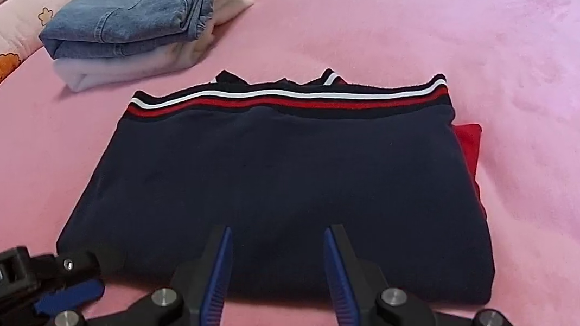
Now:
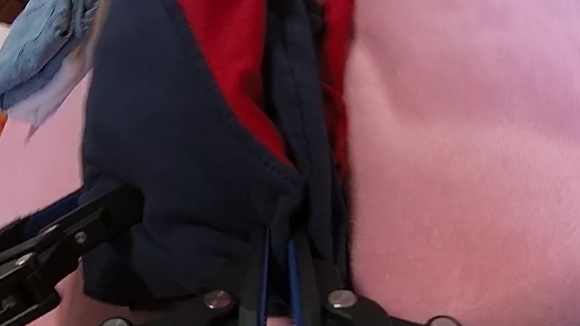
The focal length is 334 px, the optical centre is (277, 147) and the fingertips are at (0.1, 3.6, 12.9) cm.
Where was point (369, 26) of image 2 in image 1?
[492, 156]
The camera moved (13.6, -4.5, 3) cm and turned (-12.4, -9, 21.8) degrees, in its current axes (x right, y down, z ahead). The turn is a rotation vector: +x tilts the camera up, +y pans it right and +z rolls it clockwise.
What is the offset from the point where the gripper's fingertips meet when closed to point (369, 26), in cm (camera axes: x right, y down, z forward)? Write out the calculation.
In image 1: (492, 156)
Lens distortion: too large to triangulate
Estimated depth ≈ 14.8 cm
Right of the camera ≈ 4.4 cm
Down from the camera ≈ -5.8 cm
Offset = (right, down, depth) - fingertips = (4.4, -5.8, 14.8) - (0.1, 3.6, 12.9) = (4.3, -9.4, 1.9) cm
Between the fingers? no
